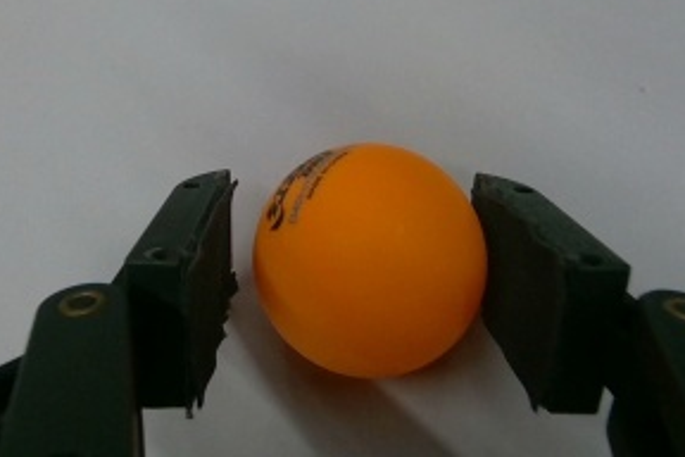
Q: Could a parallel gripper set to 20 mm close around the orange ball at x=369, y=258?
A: no
